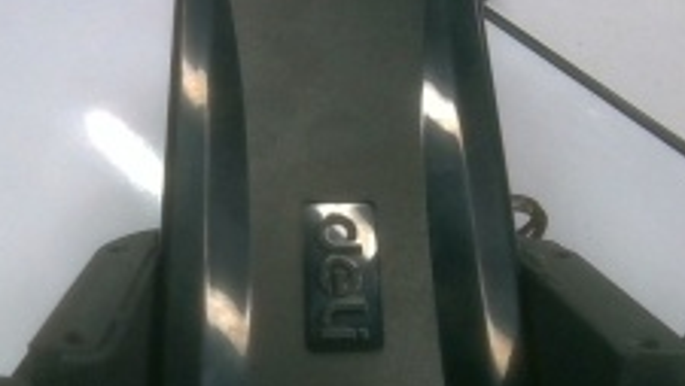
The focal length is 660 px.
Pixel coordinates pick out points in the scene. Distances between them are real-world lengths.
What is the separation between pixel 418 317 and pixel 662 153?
114mm

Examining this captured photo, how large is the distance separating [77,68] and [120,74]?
0.01 m

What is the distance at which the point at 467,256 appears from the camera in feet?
0.27

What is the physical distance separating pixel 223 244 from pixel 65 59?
106 mm

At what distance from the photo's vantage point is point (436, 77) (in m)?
0.09

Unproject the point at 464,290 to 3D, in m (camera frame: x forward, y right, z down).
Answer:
(0.080, 0.014, 0.012)

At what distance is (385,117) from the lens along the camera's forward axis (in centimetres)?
8.9

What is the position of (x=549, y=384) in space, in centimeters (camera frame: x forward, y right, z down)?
(7.8, 2.4, 2.2)

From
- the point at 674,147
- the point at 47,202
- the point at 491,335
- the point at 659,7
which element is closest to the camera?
the point at 491,335

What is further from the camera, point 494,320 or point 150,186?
point 150,186

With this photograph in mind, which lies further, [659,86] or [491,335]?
[659,86]

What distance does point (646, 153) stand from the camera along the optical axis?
6.58 inches

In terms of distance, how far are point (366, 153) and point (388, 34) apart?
1.9cm

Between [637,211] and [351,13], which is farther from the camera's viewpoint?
[637,211]

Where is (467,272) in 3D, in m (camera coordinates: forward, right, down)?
(0.081, 0.015, 0.010)

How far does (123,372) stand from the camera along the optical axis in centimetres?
6.7

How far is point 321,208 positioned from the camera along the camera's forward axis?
8.3cm

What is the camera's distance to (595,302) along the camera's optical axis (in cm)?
7.7

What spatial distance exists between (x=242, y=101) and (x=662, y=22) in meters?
0.15

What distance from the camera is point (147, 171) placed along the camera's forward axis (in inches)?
5.84

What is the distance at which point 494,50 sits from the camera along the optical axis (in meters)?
0.18

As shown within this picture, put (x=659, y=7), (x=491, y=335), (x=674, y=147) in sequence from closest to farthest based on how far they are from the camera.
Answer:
(x=491, y=335)
(x=674, y=147)
(x=659, y=7)

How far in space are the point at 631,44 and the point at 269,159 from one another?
143mm
